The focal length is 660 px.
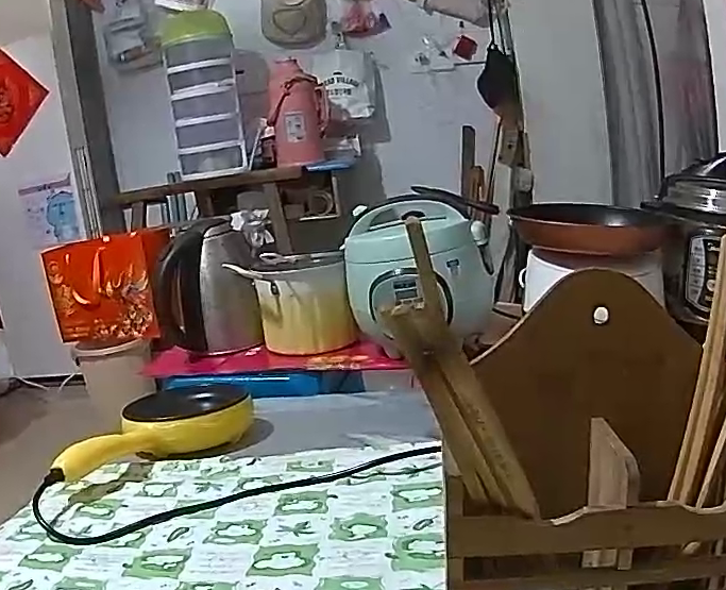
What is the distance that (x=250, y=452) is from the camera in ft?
2.220

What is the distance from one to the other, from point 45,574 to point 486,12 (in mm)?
2383

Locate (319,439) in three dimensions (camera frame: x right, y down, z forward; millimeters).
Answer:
(-46, 156, 696)

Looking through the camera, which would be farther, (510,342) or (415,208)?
(415,208)

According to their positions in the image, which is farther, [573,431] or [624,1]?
[624,1]

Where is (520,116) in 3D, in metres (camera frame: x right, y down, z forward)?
(0.586, -0.670, 2.321)

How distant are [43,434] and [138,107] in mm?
1353

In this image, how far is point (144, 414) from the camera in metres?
0.695

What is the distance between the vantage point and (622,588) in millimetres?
223

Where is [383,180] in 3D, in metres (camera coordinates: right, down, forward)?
(0.084, -0.445, 2.513)

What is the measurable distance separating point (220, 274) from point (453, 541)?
34.75 inches

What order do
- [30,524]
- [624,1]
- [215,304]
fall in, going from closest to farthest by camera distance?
[30,524] < [215,304] < [624,1]

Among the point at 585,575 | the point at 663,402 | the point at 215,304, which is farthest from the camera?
the point at 215,304

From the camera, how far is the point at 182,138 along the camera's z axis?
2.160m

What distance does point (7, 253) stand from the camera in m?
2.366

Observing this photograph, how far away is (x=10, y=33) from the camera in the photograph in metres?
2.118

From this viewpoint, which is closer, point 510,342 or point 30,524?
point 510,342

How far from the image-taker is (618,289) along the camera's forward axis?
0.272 m

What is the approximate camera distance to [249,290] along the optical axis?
41.86 inches

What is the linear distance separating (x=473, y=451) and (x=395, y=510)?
0.294m

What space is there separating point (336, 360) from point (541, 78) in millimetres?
1635

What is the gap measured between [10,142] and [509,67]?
6.197 ft

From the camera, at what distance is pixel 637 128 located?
2.177 meters
